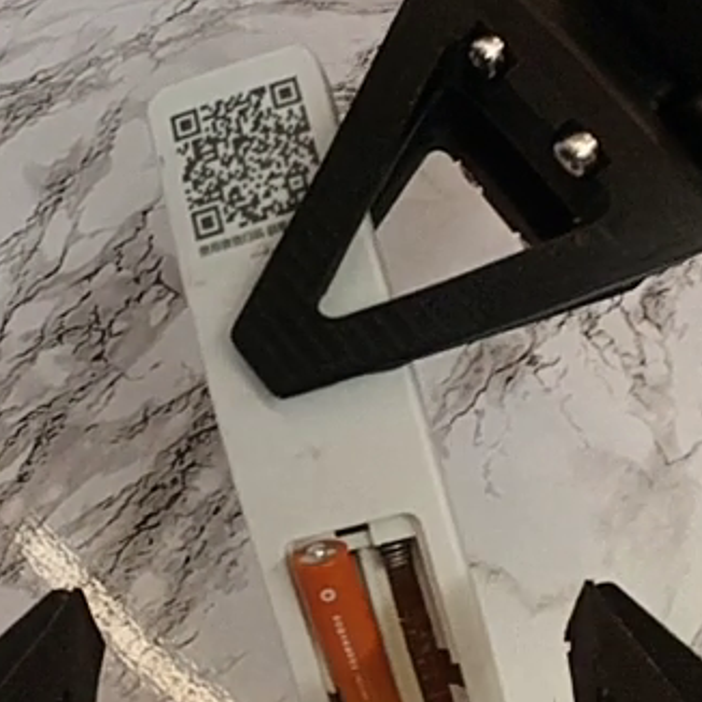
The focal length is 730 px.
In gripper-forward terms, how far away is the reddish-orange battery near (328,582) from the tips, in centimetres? about 1.8 centimeters
